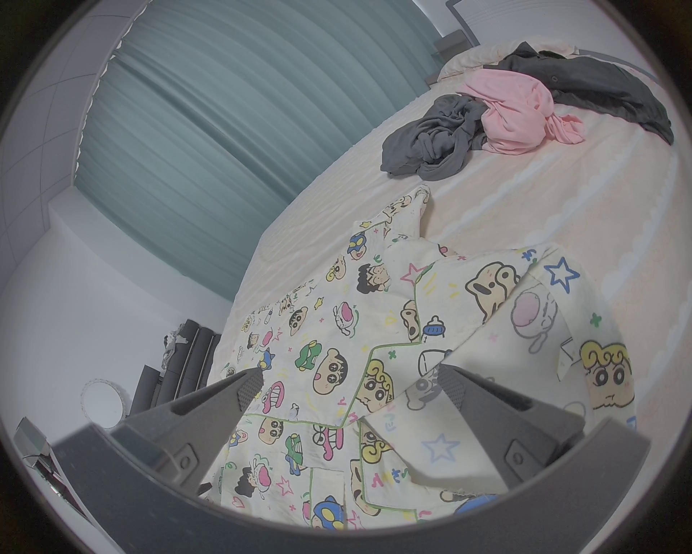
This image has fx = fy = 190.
estimated depth of the point at (229, 181) ... 49.8 inches
straight-line distance the point at (341, 418) to the point at (236, 146) ... 65.5 inches
the point at (341, 418) camera distance ... 6.2 inches
distant one of the point at (426, 399), the point at (471, 146) ... The point at (471, 146)
which nearer the point at (233, 339) or the point at (236, 146) ... The point at (233, 339)
